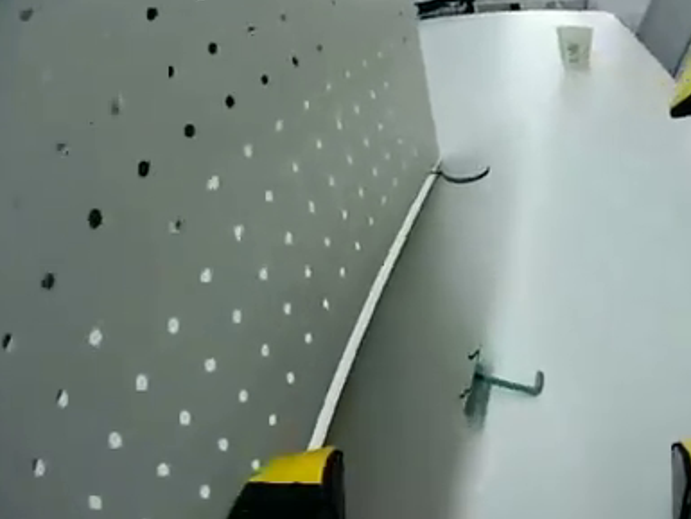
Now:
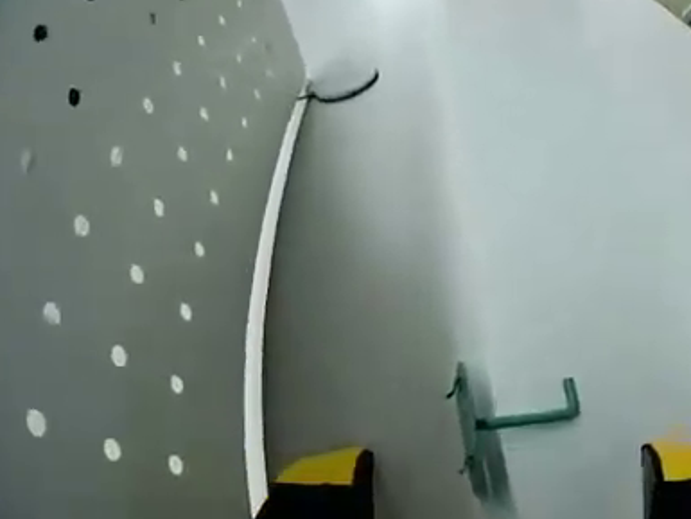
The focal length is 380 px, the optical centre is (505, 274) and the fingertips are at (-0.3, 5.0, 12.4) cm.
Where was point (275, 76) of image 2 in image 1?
[410, 135]
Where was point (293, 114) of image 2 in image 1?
[423, 185]
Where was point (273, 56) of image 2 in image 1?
[412, 117]
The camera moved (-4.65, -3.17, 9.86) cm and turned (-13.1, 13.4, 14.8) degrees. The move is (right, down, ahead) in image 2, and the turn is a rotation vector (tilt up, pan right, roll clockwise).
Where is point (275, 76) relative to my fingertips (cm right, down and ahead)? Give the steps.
Same point in image 1: (410, 135)
Lens distortion: too large to triangulate
Depth by eye ≈ 18.0 cm
Right of the camera ≈ -14.2 cm
Down from the camera ≈ -12.2 cm
From the fingertips = (right, down, depth) − fingertips = (-14.2, -12.2, 18.0) − (-0.3, 5.0, 12.4) = (-13.9, -17.2, 5.6) cm
Between the fingers? no
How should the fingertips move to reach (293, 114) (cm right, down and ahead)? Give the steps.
Same point in image 1: (423, 185)
Lens distortion: too large to triangulate
Depth by eye ≈ 21.4 cm
Right of the camera ≈ -14.5 cm
Down from the camera ≈ -10.9 cm
From the fingertips = (right, down, depth) − fingertips = (-14.5, -10.9, 21.4) − (-0.3, 5.0, 12.4) = (-14.2, -15.9, 9.0) cm
Between the fingers? no
